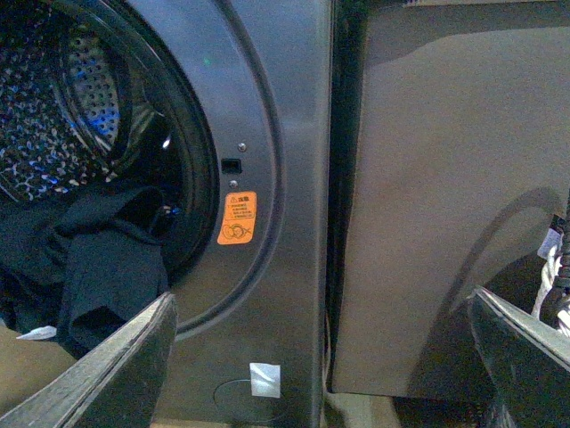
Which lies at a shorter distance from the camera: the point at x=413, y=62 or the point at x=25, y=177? the point at x=413, y=62
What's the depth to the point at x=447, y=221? 35.3 cm
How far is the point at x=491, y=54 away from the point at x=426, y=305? 26.6 cm
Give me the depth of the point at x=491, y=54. 27.6 cm
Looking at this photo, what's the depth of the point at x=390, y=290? 40.8 cm
